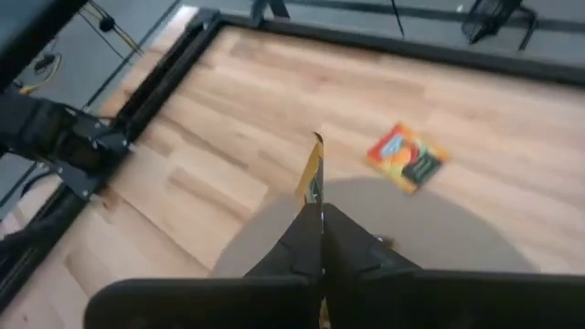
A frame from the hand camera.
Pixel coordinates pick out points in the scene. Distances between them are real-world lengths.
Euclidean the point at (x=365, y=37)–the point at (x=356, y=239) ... 44.1 cm.
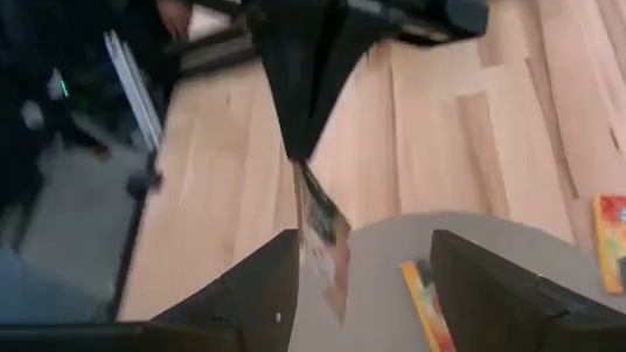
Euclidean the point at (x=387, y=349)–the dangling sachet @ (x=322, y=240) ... 18.1 cm.
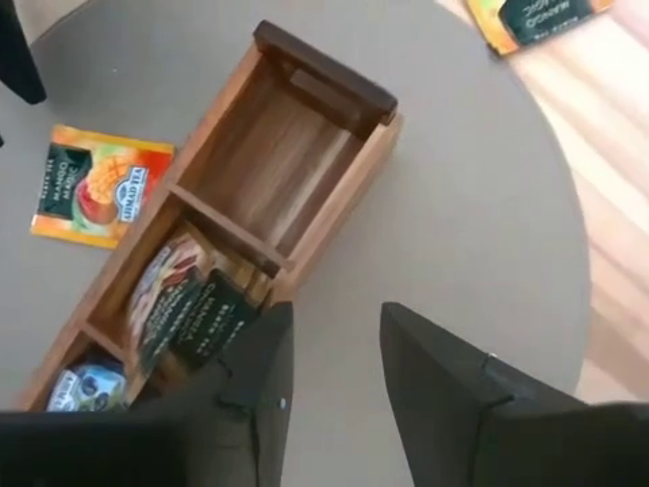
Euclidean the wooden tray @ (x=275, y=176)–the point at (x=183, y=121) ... 6.8 cm.
